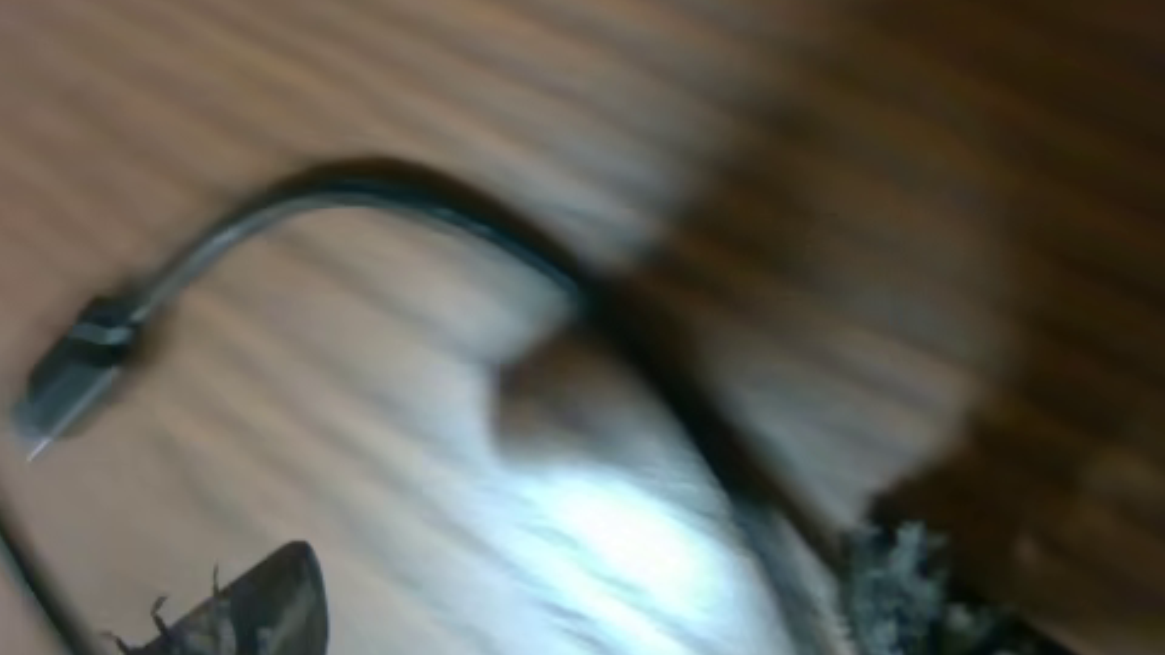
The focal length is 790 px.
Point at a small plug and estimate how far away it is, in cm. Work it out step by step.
Pixel: (74, 379)
Opposite edges: (46, 351), (103, 401)
Apparent size = √((103 - 46)² + (401 - 351)²) = 76 px
Actual size ≈ 1.4 cm
Depth = focal length · actual size / apparent size = 790 · 1.4 / 76 = 14.6 cm
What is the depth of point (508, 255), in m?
0.10
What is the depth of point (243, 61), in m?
0.11
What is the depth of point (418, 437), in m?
0.12
